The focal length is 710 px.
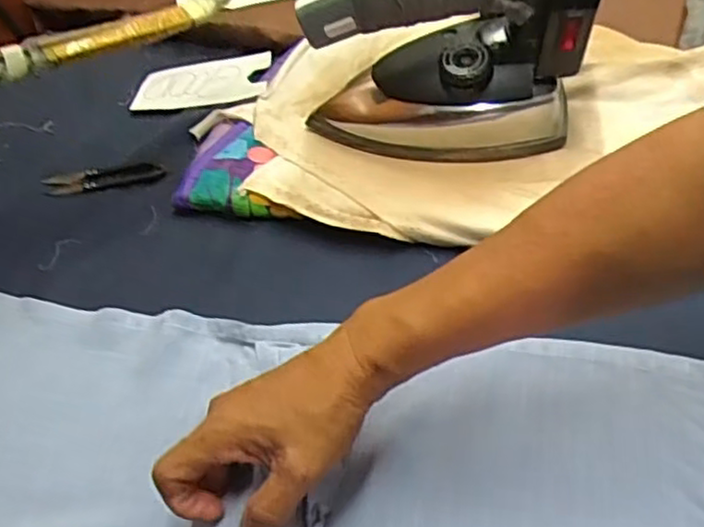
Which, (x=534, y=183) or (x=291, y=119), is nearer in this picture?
(x=534, y=183)

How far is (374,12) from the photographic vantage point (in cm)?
47.5

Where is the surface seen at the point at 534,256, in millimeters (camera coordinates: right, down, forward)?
(83, -3, 322)

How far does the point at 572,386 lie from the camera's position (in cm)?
41.8

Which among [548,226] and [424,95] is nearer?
[548,226]

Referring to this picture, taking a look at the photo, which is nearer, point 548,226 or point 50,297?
point 548,226

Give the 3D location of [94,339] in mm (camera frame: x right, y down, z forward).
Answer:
(-173, 51, 476)

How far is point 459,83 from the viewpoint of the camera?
495 mm

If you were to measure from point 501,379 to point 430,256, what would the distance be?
11.2cm

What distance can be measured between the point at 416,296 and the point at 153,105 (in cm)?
40.3

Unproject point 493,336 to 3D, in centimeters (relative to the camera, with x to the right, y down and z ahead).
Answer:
(6.8, 3.5, 34.2)

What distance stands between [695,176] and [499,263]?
0.090 metres

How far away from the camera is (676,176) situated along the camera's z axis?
0.299 meters

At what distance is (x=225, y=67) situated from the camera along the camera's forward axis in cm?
67.3

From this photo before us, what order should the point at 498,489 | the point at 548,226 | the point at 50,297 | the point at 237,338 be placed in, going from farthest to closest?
the point at 50,297 → the point at 237,338 → the point at 498,489 → the point at 548,226

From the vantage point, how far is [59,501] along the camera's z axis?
1.310 feet

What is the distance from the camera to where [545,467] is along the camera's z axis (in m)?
0.386

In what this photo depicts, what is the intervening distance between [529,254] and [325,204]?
0.710 feet

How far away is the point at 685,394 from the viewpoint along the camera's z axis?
0.409 metres

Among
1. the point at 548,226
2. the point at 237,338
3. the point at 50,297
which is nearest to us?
the point at 548,226

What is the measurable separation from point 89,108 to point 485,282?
0.474 m

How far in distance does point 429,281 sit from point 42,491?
253 mm

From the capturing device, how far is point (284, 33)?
669 mm
